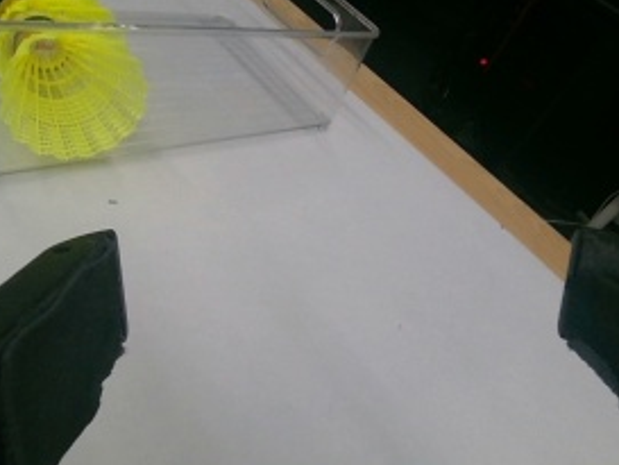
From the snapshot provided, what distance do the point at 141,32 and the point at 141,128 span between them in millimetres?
62

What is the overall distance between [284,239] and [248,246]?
23 mm

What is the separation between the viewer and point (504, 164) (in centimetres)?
155.8

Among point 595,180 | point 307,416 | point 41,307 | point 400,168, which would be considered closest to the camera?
point 41,307

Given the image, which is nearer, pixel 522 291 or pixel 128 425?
pixel 128 425

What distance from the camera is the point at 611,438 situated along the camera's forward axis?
0.262 metres

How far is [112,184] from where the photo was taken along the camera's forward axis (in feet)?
0.804

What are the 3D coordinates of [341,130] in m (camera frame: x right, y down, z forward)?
(0.024, -0.077, 0.369)

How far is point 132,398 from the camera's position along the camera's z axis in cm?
18.1

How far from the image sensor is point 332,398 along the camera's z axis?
21.4 cm

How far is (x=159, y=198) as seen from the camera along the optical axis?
0.252 meters

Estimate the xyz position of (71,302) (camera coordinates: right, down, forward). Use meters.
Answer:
(-0.034, 0.010, 0.070)

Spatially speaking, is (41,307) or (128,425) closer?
(41,307)

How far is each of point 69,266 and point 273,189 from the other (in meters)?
0.221

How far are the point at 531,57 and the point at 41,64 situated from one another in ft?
5.623

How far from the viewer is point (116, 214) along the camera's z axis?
234 millimetres

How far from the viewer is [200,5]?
1.393ft

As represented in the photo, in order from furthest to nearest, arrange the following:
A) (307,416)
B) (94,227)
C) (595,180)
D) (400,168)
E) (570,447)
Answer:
(595,180) → (400,168) → (570,447) → (94,227) → (307,416)

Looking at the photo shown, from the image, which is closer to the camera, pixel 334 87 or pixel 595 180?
pixel 334 87

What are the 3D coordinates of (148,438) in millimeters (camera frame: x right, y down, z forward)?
(-57, 72, 174)

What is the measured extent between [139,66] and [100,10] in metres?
0.052

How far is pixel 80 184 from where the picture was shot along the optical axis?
23.7 centimetres

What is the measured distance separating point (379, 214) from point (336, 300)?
84mm
